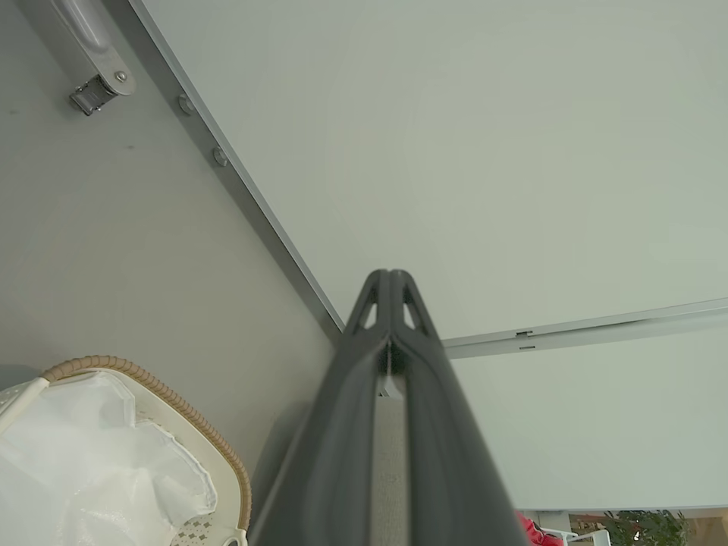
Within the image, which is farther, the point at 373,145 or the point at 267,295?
the point at 267,295

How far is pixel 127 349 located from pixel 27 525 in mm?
210

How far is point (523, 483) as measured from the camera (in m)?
1.183

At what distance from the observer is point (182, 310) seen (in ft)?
1.902

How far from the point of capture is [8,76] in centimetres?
41.7

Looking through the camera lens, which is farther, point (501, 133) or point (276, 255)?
point (276, 255)

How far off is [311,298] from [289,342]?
0.143 meters

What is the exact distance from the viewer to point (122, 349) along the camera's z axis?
487mm

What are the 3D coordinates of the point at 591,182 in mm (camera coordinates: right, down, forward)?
(358, -143, 559)

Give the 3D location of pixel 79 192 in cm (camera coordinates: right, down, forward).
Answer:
(-36.6, -10.3, 47.3)

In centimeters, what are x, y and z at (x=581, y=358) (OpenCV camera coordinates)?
(48.2, 19.0, 80.3)

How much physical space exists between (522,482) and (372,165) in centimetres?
114.0

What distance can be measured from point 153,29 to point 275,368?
0.611m

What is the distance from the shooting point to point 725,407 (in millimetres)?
811

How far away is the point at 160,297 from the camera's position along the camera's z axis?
551 millimetres

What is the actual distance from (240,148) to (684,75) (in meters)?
0.663

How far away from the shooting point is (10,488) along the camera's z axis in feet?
1.029

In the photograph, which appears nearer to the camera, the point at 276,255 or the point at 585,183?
the point at 585,183

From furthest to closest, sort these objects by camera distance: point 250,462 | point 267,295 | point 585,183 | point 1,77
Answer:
point 267,295 → point 250,462 → point 585,183 → point 1,77

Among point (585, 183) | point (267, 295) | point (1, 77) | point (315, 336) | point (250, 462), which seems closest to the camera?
point (1, 77)

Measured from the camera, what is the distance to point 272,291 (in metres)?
0.783

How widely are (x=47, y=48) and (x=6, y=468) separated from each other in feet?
1.621

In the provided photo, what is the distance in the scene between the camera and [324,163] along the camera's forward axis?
0.629 metres
